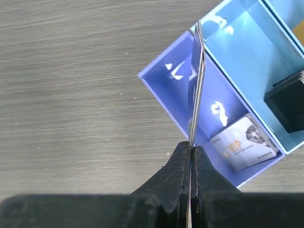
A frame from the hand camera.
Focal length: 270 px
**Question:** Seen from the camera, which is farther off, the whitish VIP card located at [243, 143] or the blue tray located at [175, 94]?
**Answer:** blue tray

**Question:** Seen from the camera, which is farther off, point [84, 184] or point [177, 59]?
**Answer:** point [84, 184]

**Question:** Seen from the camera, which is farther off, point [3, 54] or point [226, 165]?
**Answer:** point [3, 54]

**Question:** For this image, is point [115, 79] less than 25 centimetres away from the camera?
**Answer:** No

